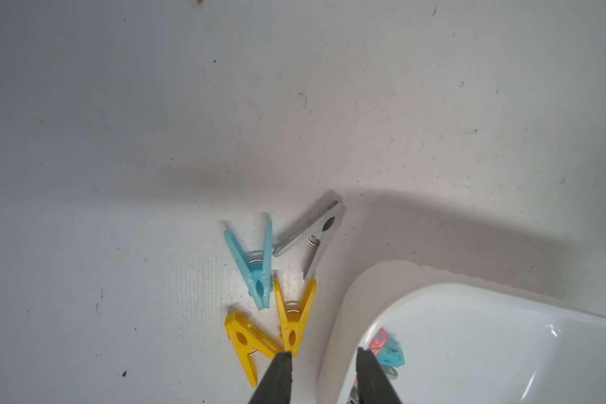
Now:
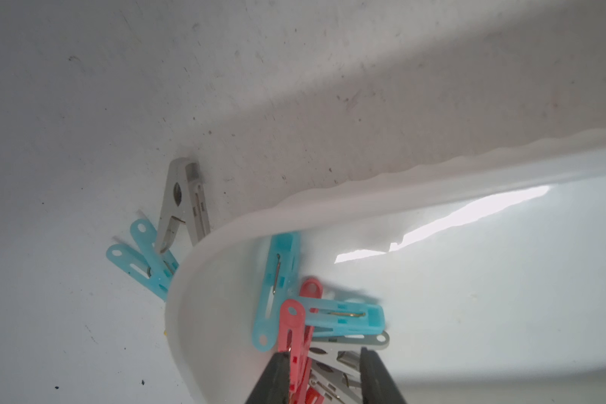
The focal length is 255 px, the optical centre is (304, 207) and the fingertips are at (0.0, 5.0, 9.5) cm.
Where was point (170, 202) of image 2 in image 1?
[317, 225]
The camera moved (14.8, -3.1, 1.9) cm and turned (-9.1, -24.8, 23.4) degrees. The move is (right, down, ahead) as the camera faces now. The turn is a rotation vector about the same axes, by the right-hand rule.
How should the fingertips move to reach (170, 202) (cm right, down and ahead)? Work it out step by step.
Same point in image 1: (317, 225)
Lens distortion: small
Corrected for the turn = (317, 225) rotated by (9.1, 24.8, -23.4) degrees = (433, 152)
Shift in x = 433 - 170 = 263 px
Pixels from centre = 433 - 304 = 129 px
Depth = (focal length × move right - pixels from centre × move ahead) / shift = (255 × 14.8 - 129 × 1.9) / 263 = (3774 - 245.1) / 263 = 3528.9 / 263 = 13.4 cm
Right of the camera = (x - centre x) × depth / focal length = (170 - 304) × 13.4 / 255 = -7.0 cm
Down from the camera = (y - centre y) × depth / focal length = (202 - 207) × 13.4 / 255 = -0.3 cm
From the fingertips = (right, down, depth) - fingertips = (-7.0, -0.3, 13.4) - (0.0, 5.0, 9.5) = (-7.0, -5.3, 3.9) cm
Between the fingers? no
